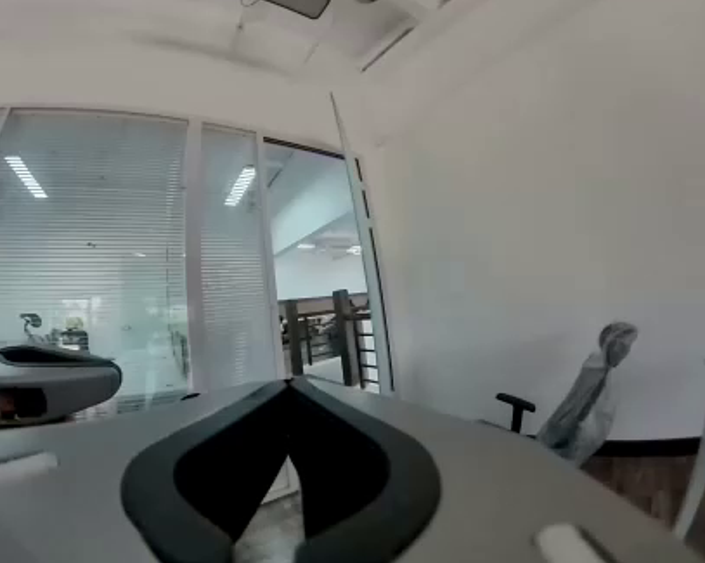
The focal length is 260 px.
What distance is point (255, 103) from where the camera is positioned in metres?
1.43

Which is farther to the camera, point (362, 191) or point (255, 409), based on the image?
point (362, 191)

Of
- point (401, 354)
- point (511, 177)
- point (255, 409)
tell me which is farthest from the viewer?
point (401, 354)

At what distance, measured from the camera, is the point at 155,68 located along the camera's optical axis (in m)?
0.98

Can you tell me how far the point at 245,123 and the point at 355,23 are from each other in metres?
1.64

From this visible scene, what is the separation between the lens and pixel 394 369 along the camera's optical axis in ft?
6.16

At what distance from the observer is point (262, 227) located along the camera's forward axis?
54.34 inches

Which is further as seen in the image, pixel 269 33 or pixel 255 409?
pixel 269 33

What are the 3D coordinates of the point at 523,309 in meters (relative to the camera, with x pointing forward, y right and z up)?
(1.443, 0.989, -0.173)

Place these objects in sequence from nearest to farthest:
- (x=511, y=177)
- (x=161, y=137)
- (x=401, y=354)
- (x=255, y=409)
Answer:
(x=255, y=409) < (x=161, y=137) < (x=511, y=177) < (x=401, y=354)

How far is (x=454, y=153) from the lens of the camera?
1.67 m

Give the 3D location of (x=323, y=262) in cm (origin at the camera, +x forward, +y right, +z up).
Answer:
(165.2, -18.5, 12.1)

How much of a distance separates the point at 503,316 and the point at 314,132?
5.780ft

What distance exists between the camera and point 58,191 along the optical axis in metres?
0.67

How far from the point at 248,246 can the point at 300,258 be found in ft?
1.12

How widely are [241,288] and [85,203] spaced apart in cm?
88.2

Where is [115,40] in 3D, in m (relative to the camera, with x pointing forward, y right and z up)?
(0.785, -1.413, 1.511)

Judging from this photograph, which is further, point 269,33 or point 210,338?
point 269,33

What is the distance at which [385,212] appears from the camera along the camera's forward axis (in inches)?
81.95

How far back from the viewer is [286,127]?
157.3 centimetres

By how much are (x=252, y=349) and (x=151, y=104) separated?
1491 millimetres

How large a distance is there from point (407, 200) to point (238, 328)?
1535 millimetres

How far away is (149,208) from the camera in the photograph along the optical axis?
0.97 metres
